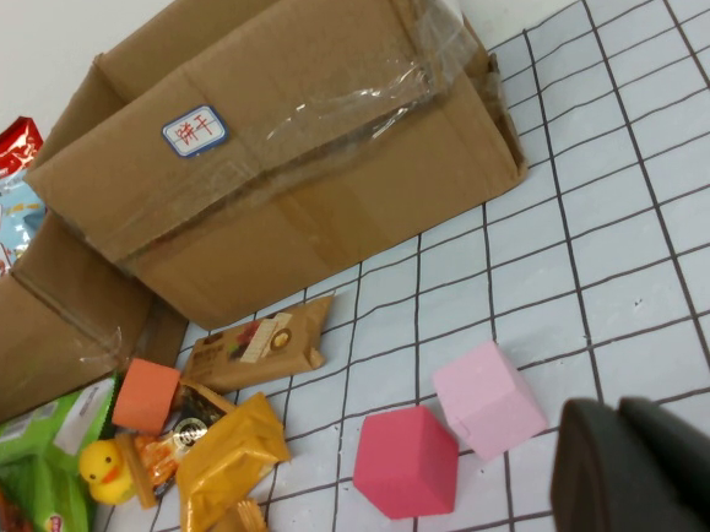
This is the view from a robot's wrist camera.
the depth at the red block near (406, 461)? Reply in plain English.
I'd say 34.3 centimeters.
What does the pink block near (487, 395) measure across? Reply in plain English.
It measures about 4.3 centimeters.
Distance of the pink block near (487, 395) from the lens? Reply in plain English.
I'd say 34.3 centimeters.
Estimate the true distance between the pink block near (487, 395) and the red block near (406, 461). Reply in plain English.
approx 4.8 centimeters
